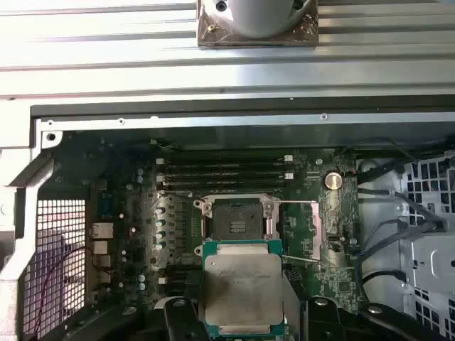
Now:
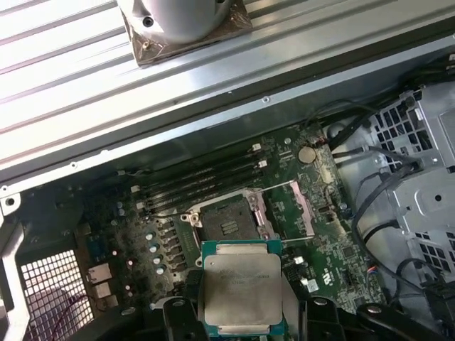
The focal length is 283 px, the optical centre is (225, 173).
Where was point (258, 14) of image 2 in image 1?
[327, 31]
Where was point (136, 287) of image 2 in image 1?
[132, 254]
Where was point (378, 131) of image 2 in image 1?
[410, 180]
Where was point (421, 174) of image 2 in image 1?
[443, 235]
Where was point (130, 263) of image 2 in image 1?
[133, 230]
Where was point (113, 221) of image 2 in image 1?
[129, 185]
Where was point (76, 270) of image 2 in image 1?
[82, 220]
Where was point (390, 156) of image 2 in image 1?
[414, 208]
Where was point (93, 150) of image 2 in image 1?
[143, 113]
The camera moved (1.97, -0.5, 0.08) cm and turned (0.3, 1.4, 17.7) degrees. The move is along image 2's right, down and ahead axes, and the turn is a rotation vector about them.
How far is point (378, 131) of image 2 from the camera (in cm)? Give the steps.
Same point in image 1: (410, 180)
Lens distortion: small
Corrected for the turn = (410, 180) rotated by (-0.3, -1.4, -17.7) degrees = (394, 127)
Shift in x = 394 - 378 = 16 px
Pixels from centre = 394 - 225 = 169 px
Depth = (focal length * move right - pixels from centre * move ahead) / shift = (283 * 1.97 - 169 * 0.08) / 16 = (557.51 - 13.52) / 16 = 543.99 / 16 = 34.0 cm
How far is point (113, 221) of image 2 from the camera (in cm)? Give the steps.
Same point in image 1: (129, 185)
Lens distortion: small
Corrected for the turn = (129, 185) rotated by (-0.3, -1.4, -17.7) degrees = (130, 217)
Shift in x = 130 - 113 = 17 px
Pixels from centre = 130 - 225 = -95 px
Depth = (focal length * move right - pixels from centre * move ahead) / shift = (283 * 1.97 - (-95) * 0.08) / 17 = (557.51 - (-7.6)) / 17 = 565.11 / 17 = 33.2 cm
